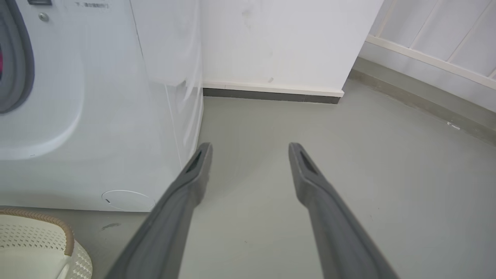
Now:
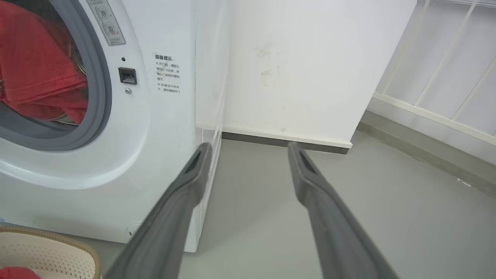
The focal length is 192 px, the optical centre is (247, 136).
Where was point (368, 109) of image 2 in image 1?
[360, 55]
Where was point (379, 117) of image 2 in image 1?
[371, 63]
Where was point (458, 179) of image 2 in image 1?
[449, 123]
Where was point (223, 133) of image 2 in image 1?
[204, 89]
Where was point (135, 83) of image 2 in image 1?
[49, 3]
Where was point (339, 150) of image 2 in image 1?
[330, 99]
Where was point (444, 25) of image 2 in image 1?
out of view
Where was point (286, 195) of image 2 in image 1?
[275, 149]
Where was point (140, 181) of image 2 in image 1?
[96, 142]
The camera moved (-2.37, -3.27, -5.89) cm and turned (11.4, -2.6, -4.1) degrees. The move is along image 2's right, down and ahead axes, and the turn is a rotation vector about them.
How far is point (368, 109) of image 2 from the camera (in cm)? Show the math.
Match in image 1: (360, 55)
Lens distortion: small
Without the rotation = (360, 55) rotated by (-11.4, 2.6, 4.1) degrees = (369, 104)
Shift in y = 104 − 109 = -5 px, too small to triangulate
Depth ≈ 147.4 cm
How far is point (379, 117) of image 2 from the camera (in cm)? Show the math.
Match in image 1: (371, 63)
Lens distortion: small
Without the rotation = (371, 63) rotated by (-11.4, 2.6, 4.1) degrees = (381, 112)
Shift in y = 112 − 117 = -5 px, too small to triangulate
Depth ≈ 142.6 cm
